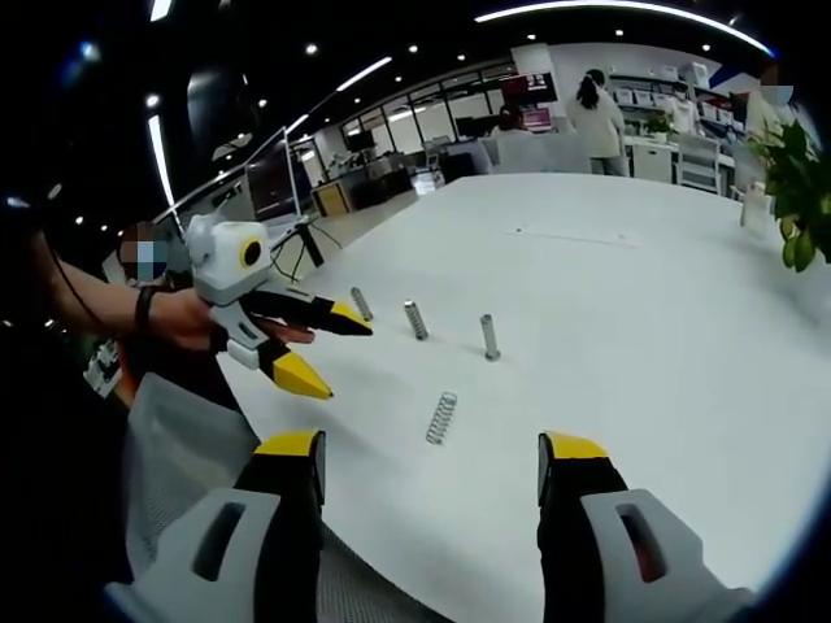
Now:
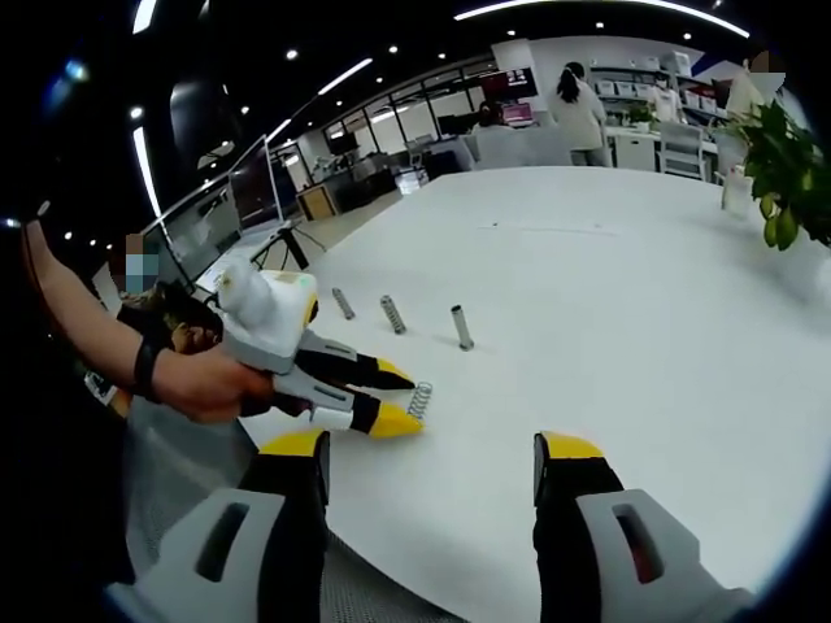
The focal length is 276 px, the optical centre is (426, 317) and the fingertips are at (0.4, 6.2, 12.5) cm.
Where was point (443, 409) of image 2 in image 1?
[466, 420]
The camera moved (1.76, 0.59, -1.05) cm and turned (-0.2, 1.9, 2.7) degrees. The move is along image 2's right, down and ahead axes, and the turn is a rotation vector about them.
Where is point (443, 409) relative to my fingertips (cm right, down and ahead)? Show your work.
In image 1: (466, 420)
Lens distortion: too large to triangulate
Depth ~ 26.5 cm
Right of the camera ~ 1.7 cm
Down from the camera ~ 9.3 cm
Offset = (right, down, depth) - fingertips = (1.7, 9.3, 26.5) - (0.4, 6.2, 12.5) = (1.3, 3.1, 14.0) cm
Would closing now pinch that exact spot? no
